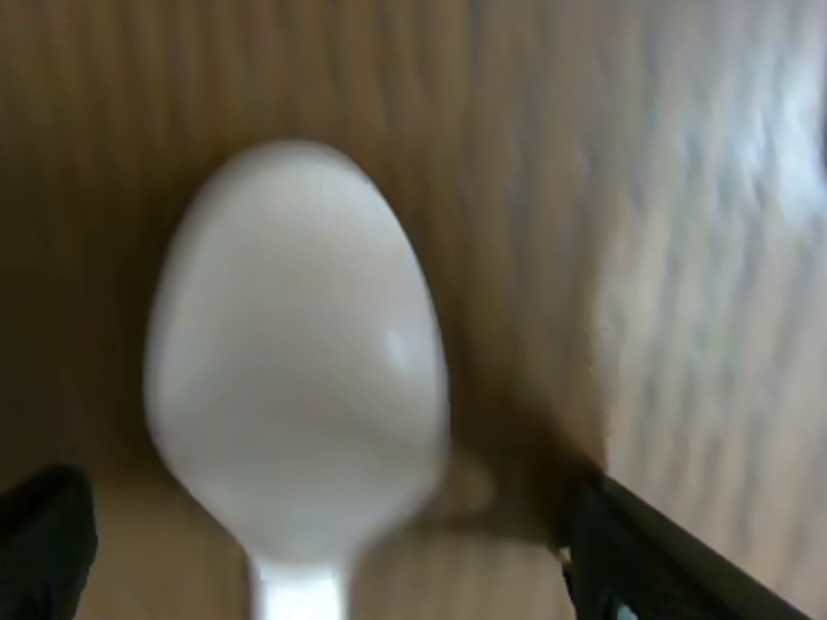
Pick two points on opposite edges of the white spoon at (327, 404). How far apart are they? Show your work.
True size ≈ 3.7 cm
Opposite edges: (146, 404), (449, 404)
Apparent size = 449 - 146 = 303 px
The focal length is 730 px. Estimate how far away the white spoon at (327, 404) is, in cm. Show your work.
Distance = focal length × true size / apparent size = 730 × 3.7 / 303 = 8.9 cm
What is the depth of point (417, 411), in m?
0.09
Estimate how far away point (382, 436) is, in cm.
8.6
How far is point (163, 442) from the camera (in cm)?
8.9
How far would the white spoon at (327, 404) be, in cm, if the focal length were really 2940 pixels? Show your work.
Distance = focal length × true size / apparent size = 2940 × 3.7 / 303 = 35.9 cm
